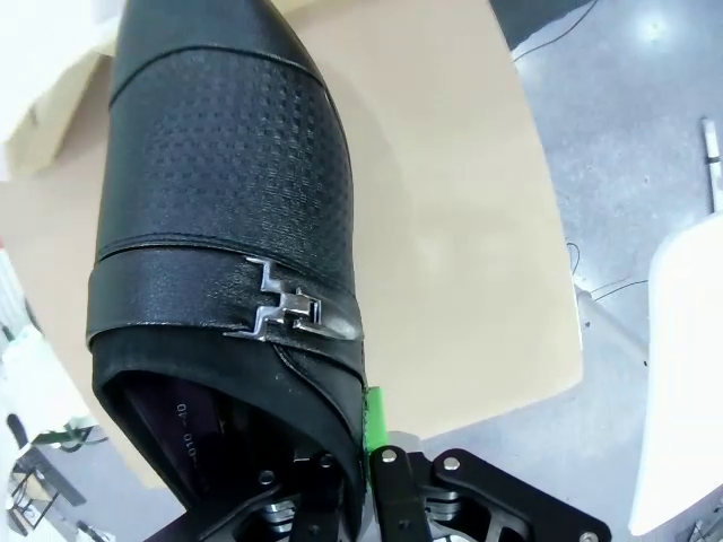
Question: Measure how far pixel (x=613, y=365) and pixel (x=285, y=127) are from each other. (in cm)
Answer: That's roughly 164.1cm.

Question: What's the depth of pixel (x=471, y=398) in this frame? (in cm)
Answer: Its depth is about 40.7cm.

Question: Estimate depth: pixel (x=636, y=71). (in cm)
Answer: The depth is 101.7cm.

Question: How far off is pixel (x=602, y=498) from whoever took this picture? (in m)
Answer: I'd say 1.607m.

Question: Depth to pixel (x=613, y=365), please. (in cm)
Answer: About 135.6cm.

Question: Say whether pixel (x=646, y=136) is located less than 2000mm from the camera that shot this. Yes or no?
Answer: Yes.

